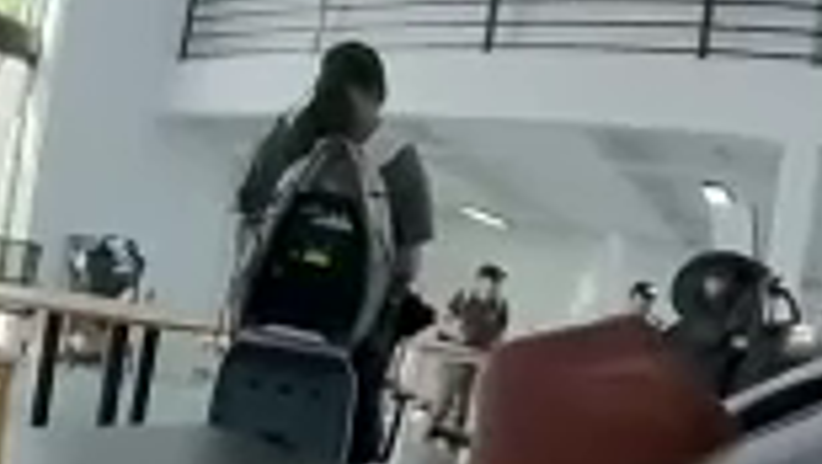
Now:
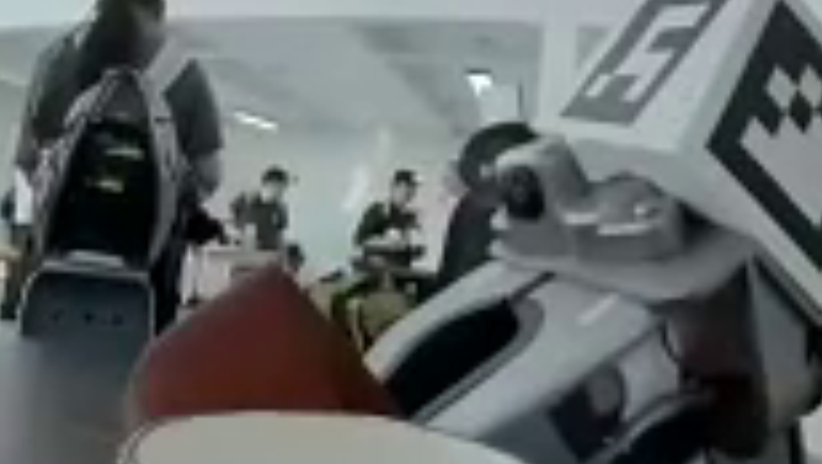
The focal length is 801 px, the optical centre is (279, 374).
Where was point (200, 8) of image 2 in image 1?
[440, 106]
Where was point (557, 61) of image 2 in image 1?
[796, 181]
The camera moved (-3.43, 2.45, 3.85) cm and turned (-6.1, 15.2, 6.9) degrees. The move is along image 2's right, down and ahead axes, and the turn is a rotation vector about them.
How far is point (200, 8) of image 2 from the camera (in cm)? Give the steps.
In image 1: (440, 106)
Lens distortion: too large to triangulate
Depth ≈ 518.1 cm
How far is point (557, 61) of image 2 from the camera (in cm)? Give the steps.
In image 1: (796, 181)
Lens distortion: too large to triangulate
Depth ≈ 448.3 cm
